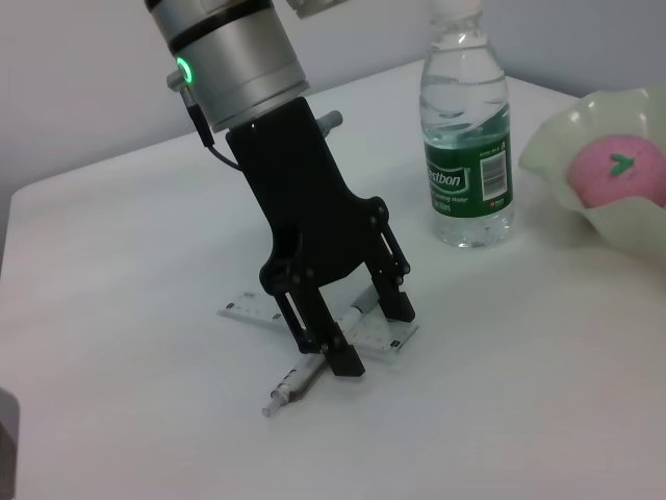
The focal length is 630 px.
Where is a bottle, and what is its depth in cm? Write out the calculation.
Location: (467, 156)
Edges: (421, 125), (510, 121)
Size in the image = √((510 − 421)² + (125 − 121)²) = 89 px
Actual size ≈ 5.9 cm
Distance from the camera = focal length × actual size ÷ size in the image = 630 × 5.9 ÷ 89 = 41.8 cm
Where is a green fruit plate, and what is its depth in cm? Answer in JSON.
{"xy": [557, 156], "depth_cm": 47.3}
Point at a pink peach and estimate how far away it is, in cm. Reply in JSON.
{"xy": [614, 172], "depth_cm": 42.2}
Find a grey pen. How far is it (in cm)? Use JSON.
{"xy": [303, 380], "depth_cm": 36.8}
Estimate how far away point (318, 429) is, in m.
0.345
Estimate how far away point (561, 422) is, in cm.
31.7
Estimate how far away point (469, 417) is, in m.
0.331
